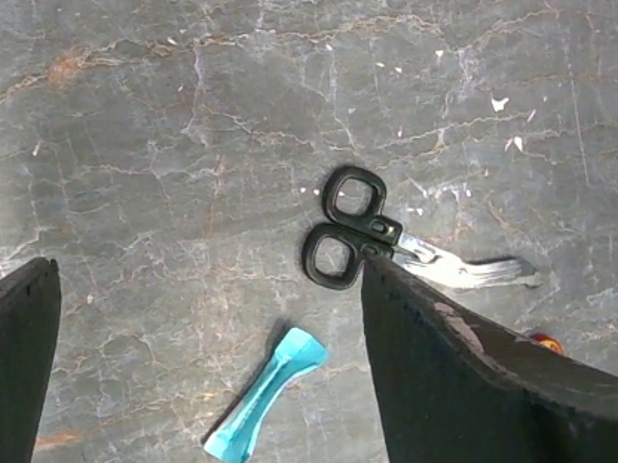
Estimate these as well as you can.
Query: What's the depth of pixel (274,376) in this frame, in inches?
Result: Maybe 13 inches.
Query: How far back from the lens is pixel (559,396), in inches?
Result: Around 3 inches.
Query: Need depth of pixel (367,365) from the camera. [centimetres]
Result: Estimated at 35 centimetres.
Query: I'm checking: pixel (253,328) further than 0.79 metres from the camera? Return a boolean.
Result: False
